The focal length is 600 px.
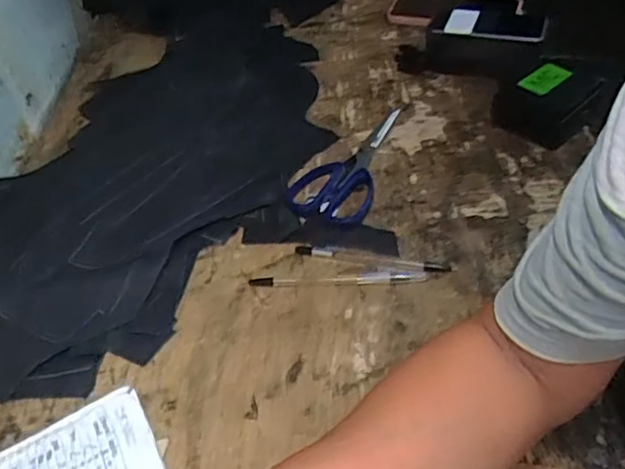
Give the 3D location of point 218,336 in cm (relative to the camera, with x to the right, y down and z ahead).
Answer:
(-7.8, 8.4, 49.4)

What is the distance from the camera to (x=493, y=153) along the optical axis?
0.60 metres

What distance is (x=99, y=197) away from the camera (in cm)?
58.6

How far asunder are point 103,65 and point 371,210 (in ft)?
1.53

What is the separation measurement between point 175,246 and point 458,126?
32.2 centimetres

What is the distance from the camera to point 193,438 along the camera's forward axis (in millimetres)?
434

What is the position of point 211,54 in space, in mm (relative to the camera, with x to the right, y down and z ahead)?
(-130, -231, 769)

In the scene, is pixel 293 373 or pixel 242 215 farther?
pixel 242 215

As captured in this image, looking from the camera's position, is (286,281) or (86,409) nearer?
(86,409)

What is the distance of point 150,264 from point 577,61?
49.1cm

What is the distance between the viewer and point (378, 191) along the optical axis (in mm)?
586

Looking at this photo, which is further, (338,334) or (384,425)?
(338,334)

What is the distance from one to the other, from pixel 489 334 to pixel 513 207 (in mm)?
240

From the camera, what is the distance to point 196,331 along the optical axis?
0.50 m

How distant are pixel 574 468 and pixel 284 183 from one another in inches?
14.06

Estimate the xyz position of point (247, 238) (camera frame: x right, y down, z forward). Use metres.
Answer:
(-0.061, 0.004, 0.562)

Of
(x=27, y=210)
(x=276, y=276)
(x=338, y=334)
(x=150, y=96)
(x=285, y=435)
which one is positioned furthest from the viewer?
(x=150, y=96)

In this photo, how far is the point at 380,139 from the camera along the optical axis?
2.097ft

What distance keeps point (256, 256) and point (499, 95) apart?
0.31 metres

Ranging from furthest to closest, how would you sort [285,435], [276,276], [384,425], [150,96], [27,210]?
[150,96] > [27,210] > [276,276] > [285,435] > [384,425]

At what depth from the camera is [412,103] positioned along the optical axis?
26.86 inches

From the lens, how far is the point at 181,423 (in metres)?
0.44

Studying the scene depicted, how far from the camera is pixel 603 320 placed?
299mm
